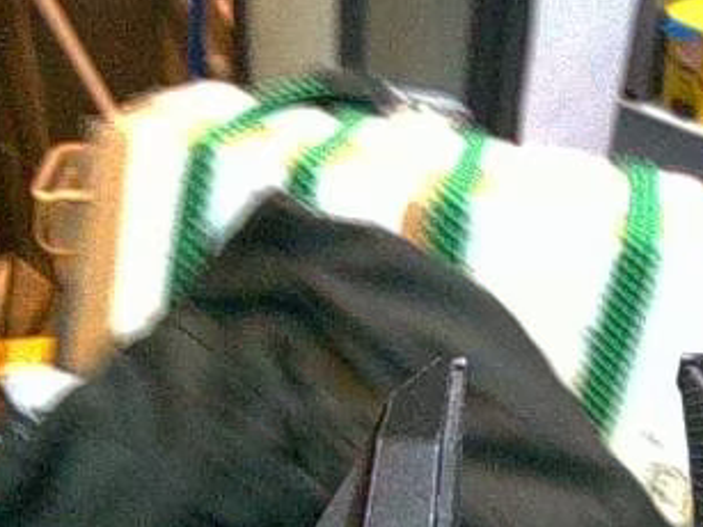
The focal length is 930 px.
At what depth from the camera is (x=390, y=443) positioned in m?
0.087

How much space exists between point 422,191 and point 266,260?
0.191 feet

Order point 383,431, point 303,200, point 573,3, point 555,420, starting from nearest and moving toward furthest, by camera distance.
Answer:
point 383,431, point 555,420, point 303,200, point 573,3

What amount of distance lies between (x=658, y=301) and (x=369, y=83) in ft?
0.555

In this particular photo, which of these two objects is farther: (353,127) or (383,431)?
(353,127)

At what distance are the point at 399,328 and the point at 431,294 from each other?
0.018 meters

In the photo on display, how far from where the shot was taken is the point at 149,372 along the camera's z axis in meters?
0.295

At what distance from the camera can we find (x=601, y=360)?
0.302 metres

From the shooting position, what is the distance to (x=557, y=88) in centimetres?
99.6

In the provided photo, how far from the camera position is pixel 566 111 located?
1023mm

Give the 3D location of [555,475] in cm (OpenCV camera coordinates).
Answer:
(5.1, 5.3, 22.9)

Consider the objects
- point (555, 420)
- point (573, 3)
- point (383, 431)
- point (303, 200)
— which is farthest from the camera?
point (573, 3)

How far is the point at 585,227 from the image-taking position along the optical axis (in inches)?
11.91

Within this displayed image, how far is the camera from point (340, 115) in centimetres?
37.2

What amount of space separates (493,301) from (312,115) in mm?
130

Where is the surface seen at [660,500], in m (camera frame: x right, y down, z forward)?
(0.103, 0.079, 0.299)

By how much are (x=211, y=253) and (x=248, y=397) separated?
104 mm

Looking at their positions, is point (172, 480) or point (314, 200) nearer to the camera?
point (172, 480)

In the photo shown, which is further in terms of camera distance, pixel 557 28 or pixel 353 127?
pixel 557 28

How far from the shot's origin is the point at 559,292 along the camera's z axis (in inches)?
12.02

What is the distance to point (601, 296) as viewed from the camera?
0.300 metres

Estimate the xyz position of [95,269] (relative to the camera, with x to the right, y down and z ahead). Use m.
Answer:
(-0.097, 0.002, 0.373)

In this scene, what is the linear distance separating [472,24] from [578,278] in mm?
679
